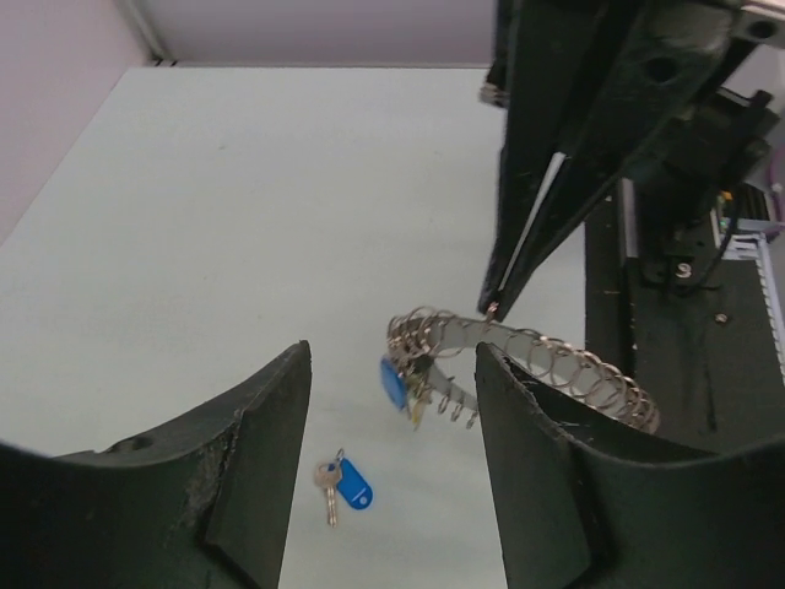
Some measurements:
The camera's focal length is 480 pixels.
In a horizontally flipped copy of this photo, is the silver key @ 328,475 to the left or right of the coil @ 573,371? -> right
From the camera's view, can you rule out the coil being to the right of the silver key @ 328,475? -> no
